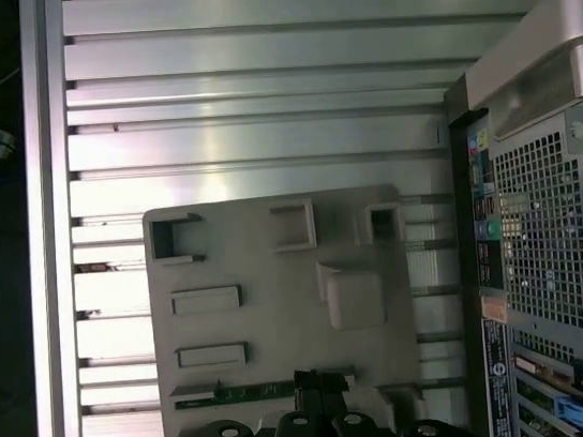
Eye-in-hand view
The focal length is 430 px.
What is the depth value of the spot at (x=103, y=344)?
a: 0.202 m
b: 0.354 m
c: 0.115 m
b
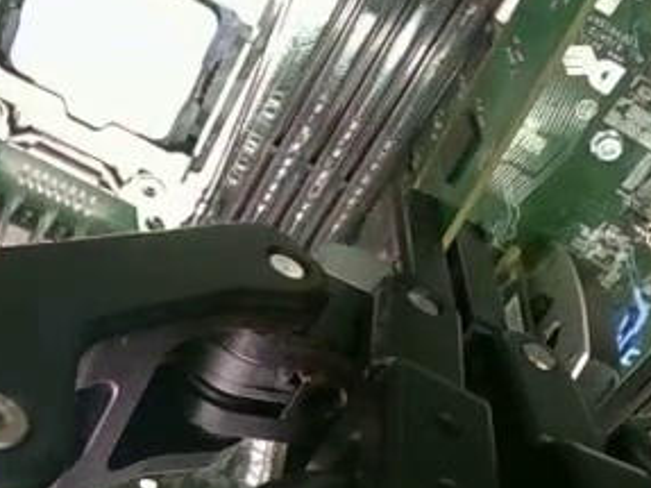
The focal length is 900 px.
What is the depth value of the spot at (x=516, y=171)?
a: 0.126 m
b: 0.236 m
b
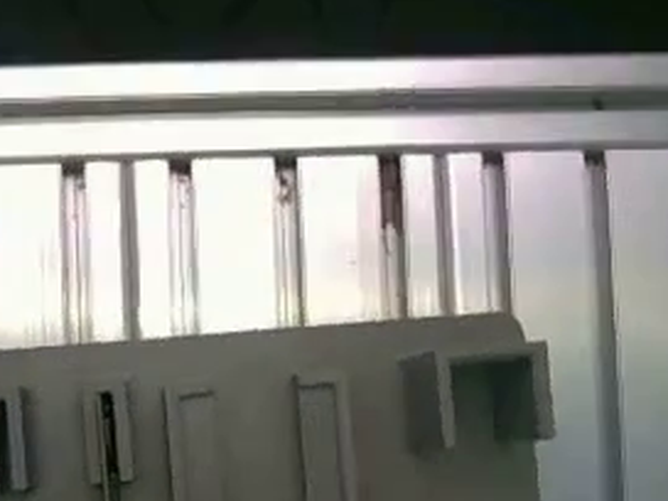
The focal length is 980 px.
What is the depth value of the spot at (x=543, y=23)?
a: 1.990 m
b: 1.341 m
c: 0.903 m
b
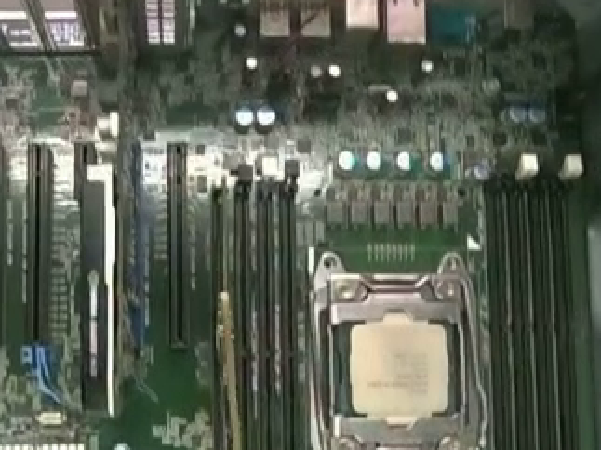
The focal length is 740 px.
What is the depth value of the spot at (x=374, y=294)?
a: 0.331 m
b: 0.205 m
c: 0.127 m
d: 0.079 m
a
